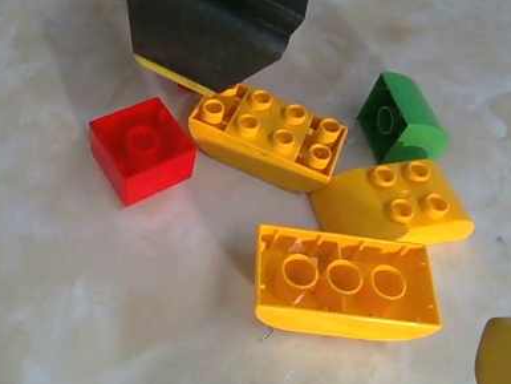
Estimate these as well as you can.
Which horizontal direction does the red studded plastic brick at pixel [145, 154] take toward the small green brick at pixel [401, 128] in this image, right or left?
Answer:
Right.
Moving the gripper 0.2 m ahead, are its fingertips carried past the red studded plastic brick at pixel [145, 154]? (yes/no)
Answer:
Yes.
